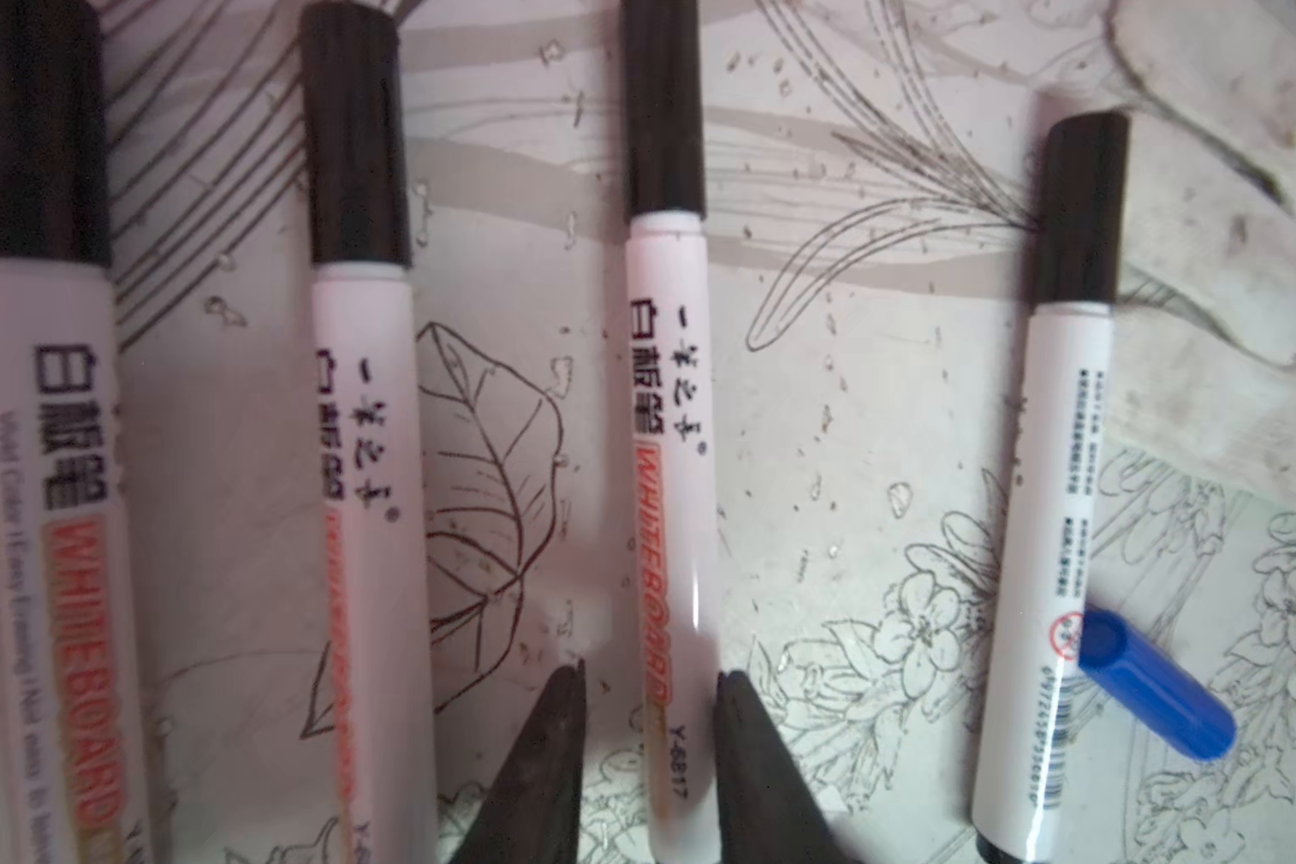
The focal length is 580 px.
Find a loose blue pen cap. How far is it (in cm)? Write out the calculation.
Pixel: (1149, 695)
Opposite edges: (1129, 712), (1172, 661)
Size in the image = sqrt((1172 - 1129)^2 + (712 - 661)^2) = 67 px
Physical size: about 1.3 cm
Distance = focal length * physical size / size in the image = 580 * 1.3 / 67 = 11.3 cm
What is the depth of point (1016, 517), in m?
0.114
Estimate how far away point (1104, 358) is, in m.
0.110
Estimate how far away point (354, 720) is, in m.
0.083
